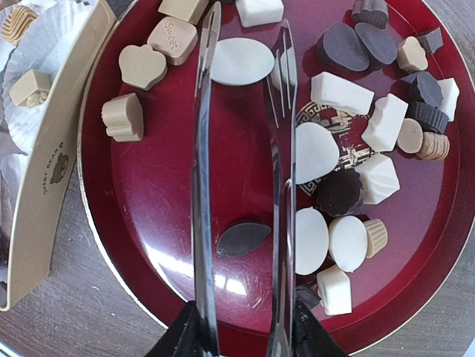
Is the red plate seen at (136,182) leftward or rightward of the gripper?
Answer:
Left
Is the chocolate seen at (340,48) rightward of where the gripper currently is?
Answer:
Yes
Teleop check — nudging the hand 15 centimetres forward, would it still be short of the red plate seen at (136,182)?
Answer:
No
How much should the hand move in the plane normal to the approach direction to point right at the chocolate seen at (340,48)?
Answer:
5.7 centimetres to the right; 10.5 centimetres up
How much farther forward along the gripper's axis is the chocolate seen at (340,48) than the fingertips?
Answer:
8.7 centimetres
